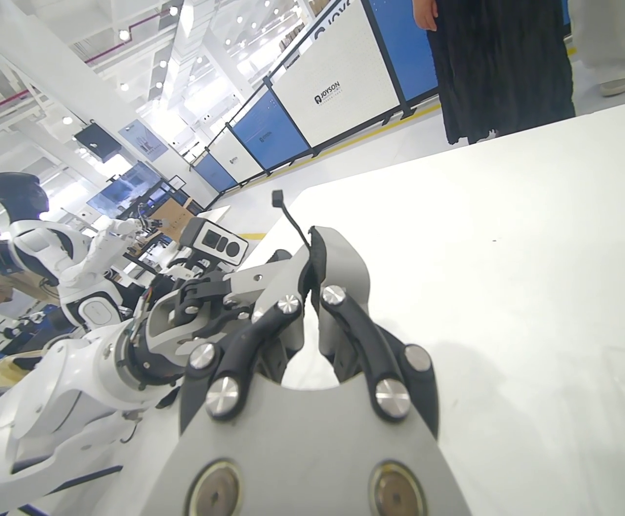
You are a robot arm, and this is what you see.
How far away does the spot at pixel (191, 132) sit from the point where this was shot in meters?
4.58
How far away does the spot at pixel (481, 262) sit from the point where this was shot in meters?
0.25
How far away does the spot at pixel (90, 138) sit from the point where this was shot in meters?
3.75
How far away does the spot at pixel (102, 75) sit from the point where this was shot in meters?
3.66
How far away does the spot at pixel (153, 156) sit from the point where this was shot in meters?
4.27
How far away does the spot at pixel (266, 227) sit from the point where this was shot in meters?
2.37
What's the length of the vector from the spot at pixel (475, 233) to the spot at pixel (102, 75) in meters?
5.90
i need the depth for the spot at pixel (475, 233)
Give it in meters.
0.28
